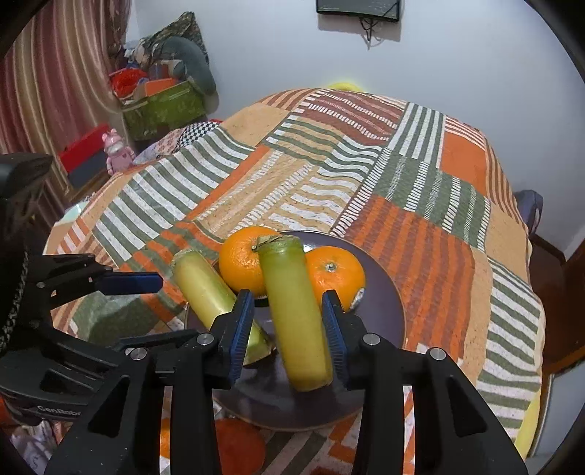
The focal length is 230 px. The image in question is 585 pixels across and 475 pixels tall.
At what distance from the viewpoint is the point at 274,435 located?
4.89 inches

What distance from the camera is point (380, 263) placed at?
209mm

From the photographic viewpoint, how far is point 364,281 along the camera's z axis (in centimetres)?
17.5

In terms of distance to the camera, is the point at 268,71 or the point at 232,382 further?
the point at 268,71

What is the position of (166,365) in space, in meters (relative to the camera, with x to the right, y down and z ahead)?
(-0.043, 0.044, 0.064)

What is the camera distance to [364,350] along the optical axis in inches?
2.84

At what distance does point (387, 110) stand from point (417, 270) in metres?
0.39

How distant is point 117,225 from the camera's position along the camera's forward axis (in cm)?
27.2

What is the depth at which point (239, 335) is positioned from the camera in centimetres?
8.3

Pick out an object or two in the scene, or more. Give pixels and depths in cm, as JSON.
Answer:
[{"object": "green box", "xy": [161, 109], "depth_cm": 103.8}, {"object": "pink toy", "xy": [117, 149], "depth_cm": 65.3}, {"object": "dark plate", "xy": [380, 277], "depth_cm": 20.0}]

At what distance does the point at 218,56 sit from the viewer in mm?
1035

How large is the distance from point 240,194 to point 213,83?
134.6 cm

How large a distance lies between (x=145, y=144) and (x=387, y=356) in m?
1.68

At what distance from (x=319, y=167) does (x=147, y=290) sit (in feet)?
0.95

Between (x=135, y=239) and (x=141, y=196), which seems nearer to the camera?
(x=135, y=239)

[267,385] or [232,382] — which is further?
[267,385]

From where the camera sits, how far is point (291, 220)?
0.885ft

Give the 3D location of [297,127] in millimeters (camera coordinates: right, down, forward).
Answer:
(20, -212, 380)
